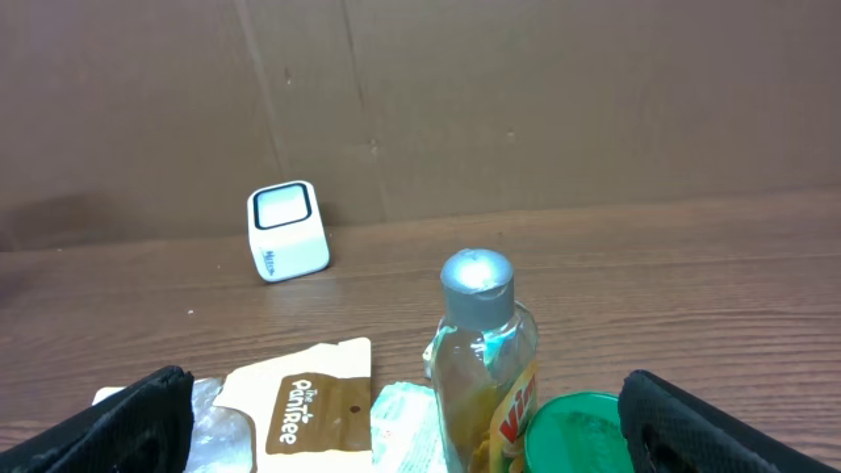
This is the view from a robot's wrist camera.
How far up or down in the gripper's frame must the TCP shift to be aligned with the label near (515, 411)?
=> down: 3.3 in
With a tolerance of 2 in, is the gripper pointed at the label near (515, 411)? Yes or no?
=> no
